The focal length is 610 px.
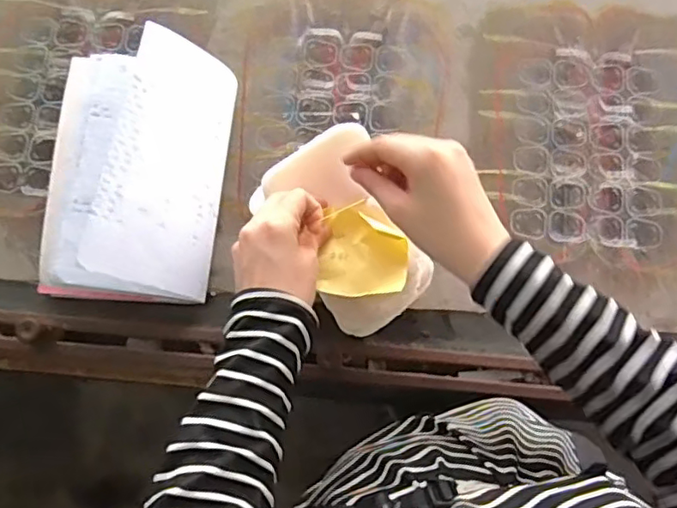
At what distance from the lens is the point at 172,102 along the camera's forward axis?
1.999 feet

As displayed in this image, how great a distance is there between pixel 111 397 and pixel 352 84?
95.3 cm

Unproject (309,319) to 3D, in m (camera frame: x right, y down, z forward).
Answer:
(-0.021, 0.048, 0.444)

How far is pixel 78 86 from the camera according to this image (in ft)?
2.12

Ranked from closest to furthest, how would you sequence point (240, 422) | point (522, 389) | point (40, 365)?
point (240, 422), point (522, 389), point (40, 365)

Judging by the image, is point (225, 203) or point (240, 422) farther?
point (225, 203)

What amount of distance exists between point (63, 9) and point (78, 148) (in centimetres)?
21.9

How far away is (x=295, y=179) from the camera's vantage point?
1.691ft

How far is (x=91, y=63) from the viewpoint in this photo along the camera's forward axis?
0.66 m

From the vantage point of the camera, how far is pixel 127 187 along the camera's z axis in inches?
22.92

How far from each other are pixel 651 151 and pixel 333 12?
41.0 centimetres

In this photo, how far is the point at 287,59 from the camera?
726mm

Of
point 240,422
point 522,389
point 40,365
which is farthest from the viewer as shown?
point 40,365

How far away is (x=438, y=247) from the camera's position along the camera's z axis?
1.361 ft

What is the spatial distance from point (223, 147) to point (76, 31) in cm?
24.9

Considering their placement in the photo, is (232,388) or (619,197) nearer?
(232,388)

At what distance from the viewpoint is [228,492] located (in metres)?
0.38

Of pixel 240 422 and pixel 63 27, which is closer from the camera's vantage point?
pixel 240 422

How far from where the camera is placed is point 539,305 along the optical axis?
15.67 inches

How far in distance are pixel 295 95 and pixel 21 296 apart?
0.38 m

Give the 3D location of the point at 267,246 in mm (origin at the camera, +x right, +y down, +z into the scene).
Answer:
(-52, -5, 446)

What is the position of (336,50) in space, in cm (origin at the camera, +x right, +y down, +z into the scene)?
(-0.2, -24.3, 72.6)

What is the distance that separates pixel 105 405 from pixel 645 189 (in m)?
1.16
